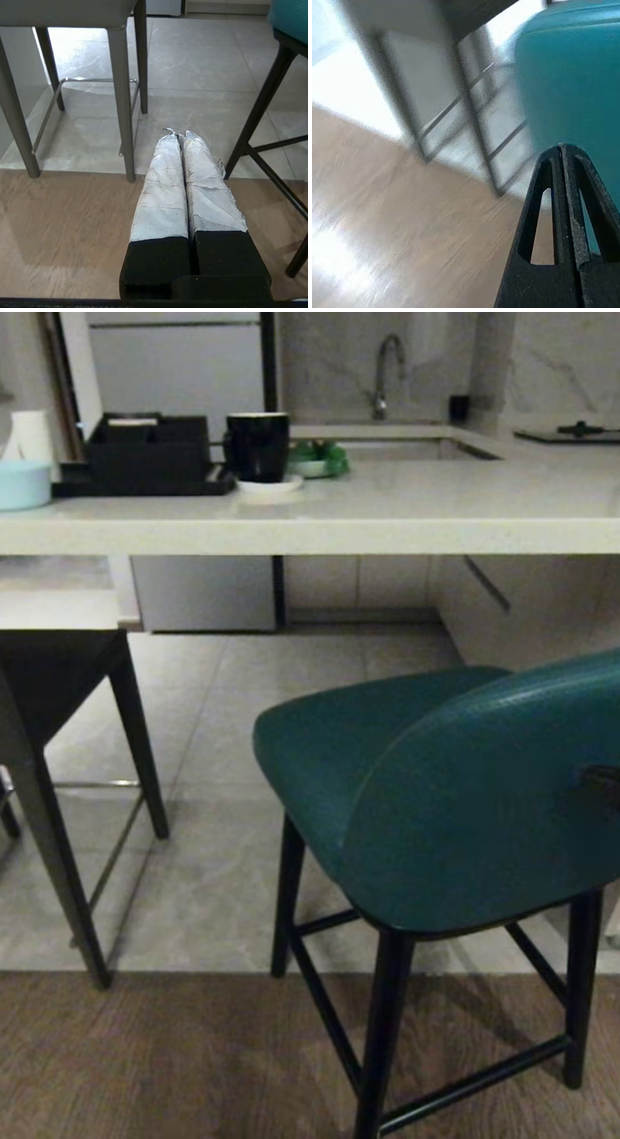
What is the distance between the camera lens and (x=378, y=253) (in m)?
1.16

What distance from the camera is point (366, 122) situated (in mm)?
1695

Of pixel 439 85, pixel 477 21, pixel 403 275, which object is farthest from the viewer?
pixel 439 85

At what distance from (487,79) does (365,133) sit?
57.0 cm

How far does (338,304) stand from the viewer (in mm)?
1079

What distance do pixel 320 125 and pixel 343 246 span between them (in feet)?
2.46

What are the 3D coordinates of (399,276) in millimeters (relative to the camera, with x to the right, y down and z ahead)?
(-187, 355, 1080)

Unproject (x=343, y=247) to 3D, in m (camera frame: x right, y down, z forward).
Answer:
(-0.380, 0.300, 1.221)

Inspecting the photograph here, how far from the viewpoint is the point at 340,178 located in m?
1.47

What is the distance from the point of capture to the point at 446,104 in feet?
5.21

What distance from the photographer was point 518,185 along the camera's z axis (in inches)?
46.39

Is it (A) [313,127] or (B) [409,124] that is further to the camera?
(A) [313,127]

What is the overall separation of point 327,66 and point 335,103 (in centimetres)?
43.7

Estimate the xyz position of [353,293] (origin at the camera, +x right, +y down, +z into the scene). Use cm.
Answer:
(-31.5, 40.2, 109.1)

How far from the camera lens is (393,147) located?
1515 mm

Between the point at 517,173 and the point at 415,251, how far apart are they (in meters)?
0.41

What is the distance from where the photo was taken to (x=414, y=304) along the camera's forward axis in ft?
3.29

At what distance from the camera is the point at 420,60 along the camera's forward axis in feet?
4.74

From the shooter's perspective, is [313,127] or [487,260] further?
[313,127]

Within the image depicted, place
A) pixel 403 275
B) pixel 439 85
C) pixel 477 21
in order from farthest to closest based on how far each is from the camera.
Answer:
pixel 439 85 > pixel 403 275 > pixel 477 21

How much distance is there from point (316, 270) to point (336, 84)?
3.694 feet

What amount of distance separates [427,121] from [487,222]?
59.9 cm

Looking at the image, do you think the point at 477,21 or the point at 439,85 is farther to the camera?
the point at 439,85
